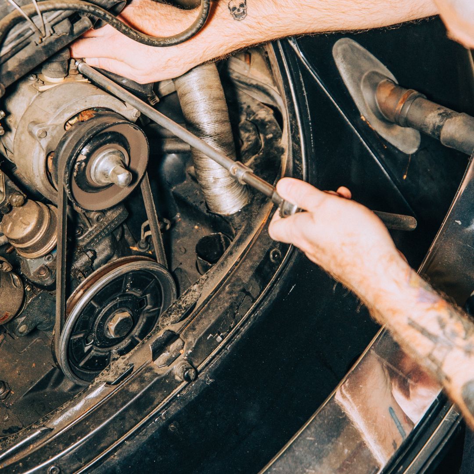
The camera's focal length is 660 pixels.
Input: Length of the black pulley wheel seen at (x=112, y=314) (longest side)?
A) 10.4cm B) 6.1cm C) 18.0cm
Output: C
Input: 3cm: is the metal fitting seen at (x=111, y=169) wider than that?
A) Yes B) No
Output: A
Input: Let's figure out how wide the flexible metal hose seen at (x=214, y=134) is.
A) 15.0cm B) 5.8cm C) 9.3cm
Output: B
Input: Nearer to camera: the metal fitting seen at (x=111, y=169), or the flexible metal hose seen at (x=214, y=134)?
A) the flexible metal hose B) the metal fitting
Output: B
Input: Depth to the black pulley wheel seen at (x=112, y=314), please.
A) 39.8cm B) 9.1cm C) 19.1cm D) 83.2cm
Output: D
